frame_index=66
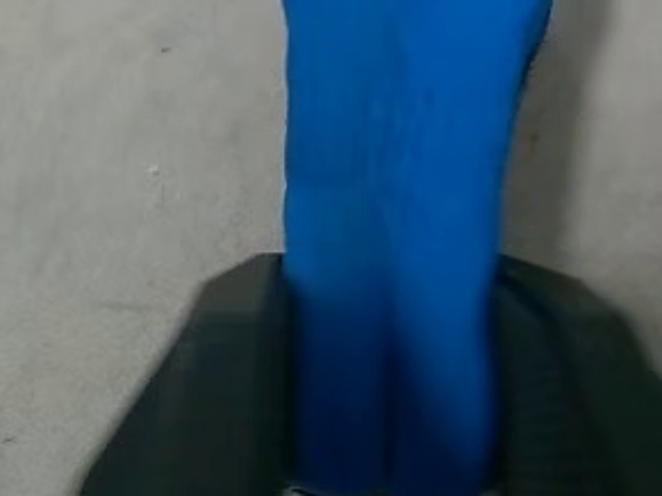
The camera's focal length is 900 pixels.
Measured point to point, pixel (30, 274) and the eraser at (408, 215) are 53 mm apart.
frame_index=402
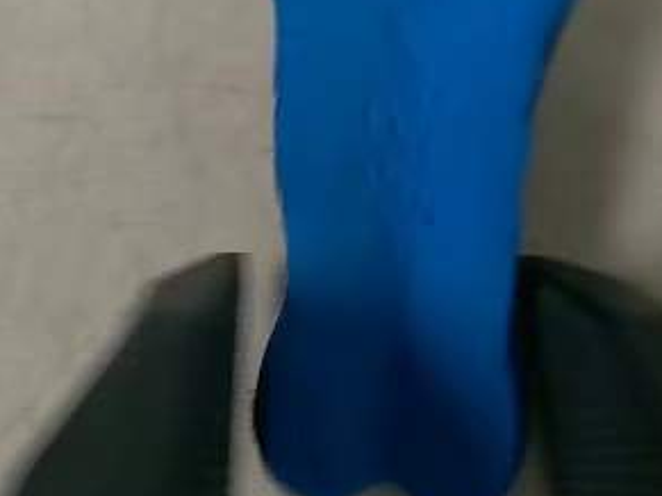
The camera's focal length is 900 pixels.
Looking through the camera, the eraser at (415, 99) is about 87 mm away.
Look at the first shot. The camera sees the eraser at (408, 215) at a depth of 92 mm.
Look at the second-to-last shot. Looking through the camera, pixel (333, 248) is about 92 mm away.
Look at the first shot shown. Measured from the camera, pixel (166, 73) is 124 mm away.
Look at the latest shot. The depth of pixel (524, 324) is 94 mm.
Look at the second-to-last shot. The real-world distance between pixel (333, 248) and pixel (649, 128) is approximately 52 mm.
